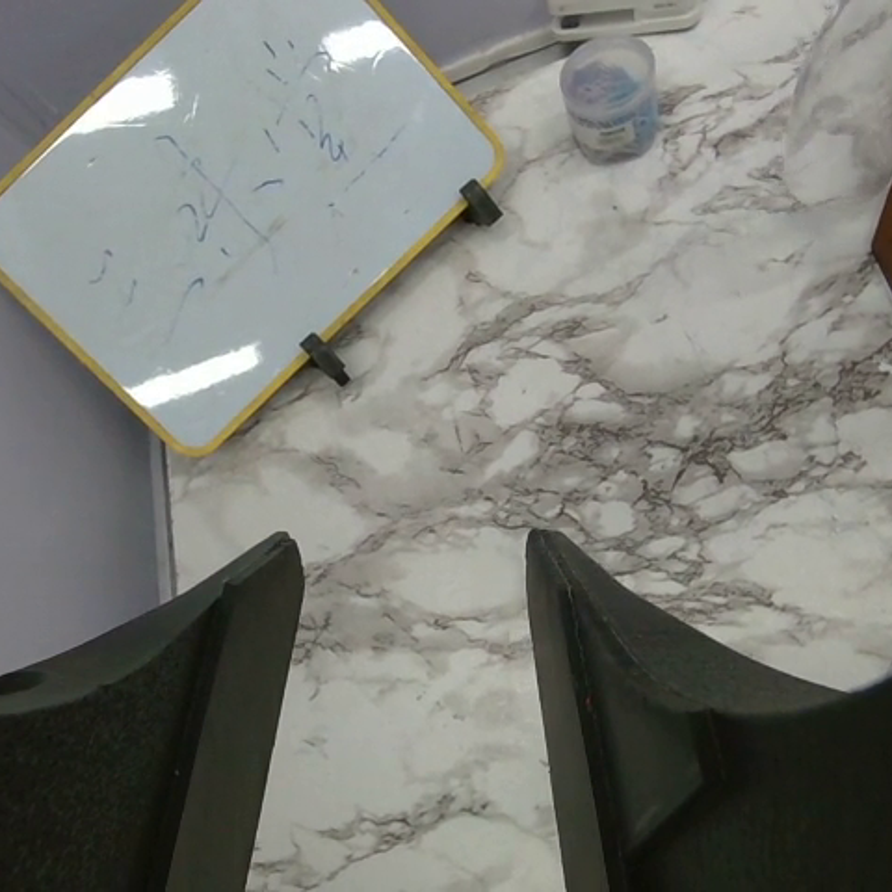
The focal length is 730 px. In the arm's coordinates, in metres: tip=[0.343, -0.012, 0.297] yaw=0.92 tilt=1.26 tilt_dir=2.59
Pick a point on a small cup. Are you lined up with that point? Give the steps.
Small cup: pixel (608, 78)
Spot straight below the gripper: (578, 666)
Error right in the picture: about 0.053 m
Error up in the picture: about 0.350 m
Picture right, in the arm's axes = (cos(yaw), sin(yaw)) = (cos(0.92), sin(0.92)) = (0.606, 0.796)
Picture up, in the arm's axes = (-sin(yaw), cos(yaw)) = (-0.796, 0.606)
Move = error right * picture right + error up * picture up = 0.053 * (0.606, 0.796) + 0.350 * (-0.796, 0.606) = (-0.246, 0.254) m
Goal = tip + move = (0.343, -0.012) + (-0.246, 0.254) = (0.097, 0.242) m
Distance to move = sqrt((-0.246)^2 + 0.254^2) = 0.354 m
Lined up (within 0.02 m)? 0.354 >= 0.02, so no
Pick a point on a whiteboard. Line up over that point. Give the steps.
Whiteboard: pixel (277, 153)
Spot straight below the gripper: (578, 666)
Error right in the picture: about -0.158 m
Error up in the picture: about 0.317 m
Picture right, in the arm's axes = (cos(yaw), sin(yaw)) = (cos(0.92), sin(0.92)) = (0.606, 0.796)
Picture up, in the arm's axes = (-sin(yaw), cos(yaw)) = (-0.796, 0.606)
Move = error right * picture right + error up * picture up = -0.158 * (0.606, 0.796) + 0.317 * (-0.796, 0.606) = (-0.348, 0.066) m
Goal = tip + move = (0.343, -0.012) + (-0.348, 0.066) = (-0.005, 0.054) m
Distance to move = sqrt((-0.348)^2 + 0.066^2) = 0.354 m
Lined up to begin with (within 0.02 m)? 0.354 >= 0.02, so no
